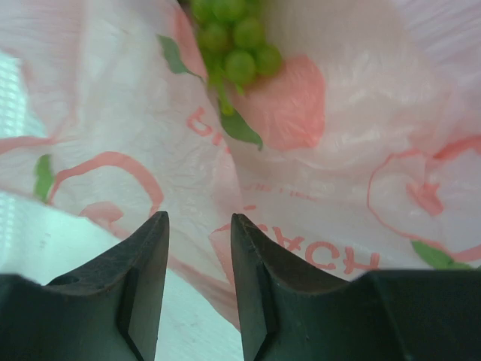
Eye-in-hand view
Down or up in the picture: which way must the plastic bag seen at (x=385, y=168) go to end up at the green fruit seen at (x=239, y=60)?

up

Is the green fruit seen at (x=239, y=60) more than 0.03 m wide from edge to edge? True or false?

false

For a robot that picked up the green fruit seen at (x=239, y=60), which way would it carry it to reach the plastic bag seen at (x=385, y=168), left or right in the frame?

right

